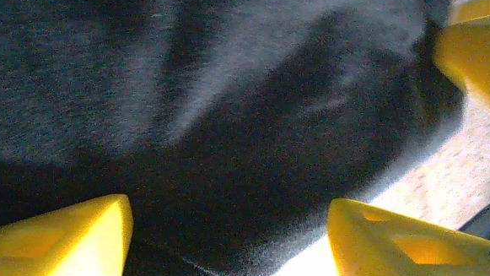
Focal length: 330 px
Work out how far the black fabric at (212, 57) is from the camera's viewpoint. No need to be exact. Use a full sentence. Measured from the camera, the black fabric is 10 cm away.
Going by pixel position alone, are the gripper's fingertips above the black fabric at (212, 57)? No.
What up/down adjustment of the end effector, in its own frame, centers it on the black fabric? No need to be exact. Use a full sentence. Viewed through the wrist-mounted camera, the black fabric is displaced vertically from the gripper's boresight by 4 cm up.
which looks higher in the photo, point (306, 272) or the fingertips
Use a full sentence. In the photo, the fingertips appear higher than point (306, 272).
